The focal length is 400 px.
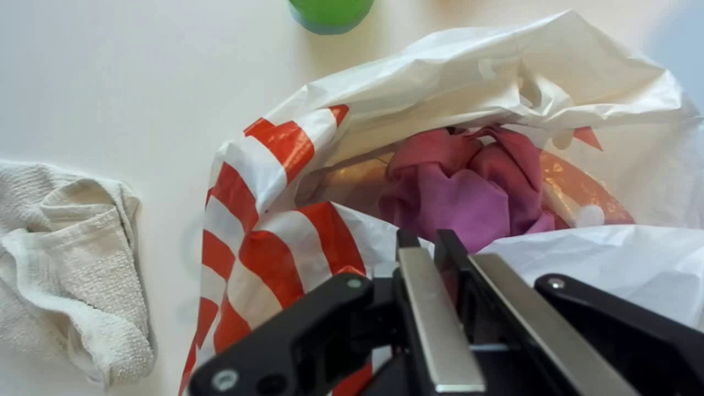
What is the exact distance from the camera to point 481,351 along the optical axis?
90 mm

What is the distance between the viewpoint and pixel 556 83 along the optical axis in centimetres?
25.7

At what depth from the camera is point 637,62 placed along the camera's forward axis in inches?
9.85

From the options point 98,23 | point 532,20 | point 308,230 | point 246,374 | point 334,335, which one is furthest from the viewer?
point 98,23

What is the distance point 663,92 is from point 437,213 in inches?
6.16

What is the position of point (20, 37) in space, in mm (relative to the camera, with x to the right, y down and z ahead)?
(-340, -166, 412)

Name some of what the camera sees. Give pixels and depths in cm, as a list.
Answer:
- purple-pink cloth (462, 198): 27.4 cm
- crumpled white towel (71, 274): 36.8 cm

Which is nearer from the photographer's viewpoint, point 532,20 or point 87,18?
point 532,20

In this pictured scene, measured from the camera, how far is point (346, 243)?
0.233 metres

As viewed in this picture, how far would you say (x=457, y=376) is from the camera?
0.238 ft

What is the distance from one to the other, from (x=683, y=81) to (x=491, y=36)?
0.200 meters

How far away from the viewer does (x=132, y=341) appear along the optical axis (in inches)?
14.60

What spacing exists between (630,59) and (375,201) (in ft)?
0.676

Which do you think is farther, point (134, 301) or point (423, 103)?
point (134, 301)

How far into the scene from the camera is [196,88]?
0.386 meters

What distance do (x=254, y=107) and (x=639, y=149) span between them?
1.057ft

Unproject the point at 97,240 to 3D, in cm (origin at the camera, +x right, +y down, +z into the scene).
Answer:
(-24.1, 3.8, 38.1)

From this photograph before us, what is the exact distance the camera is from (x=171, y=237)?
0.400 m
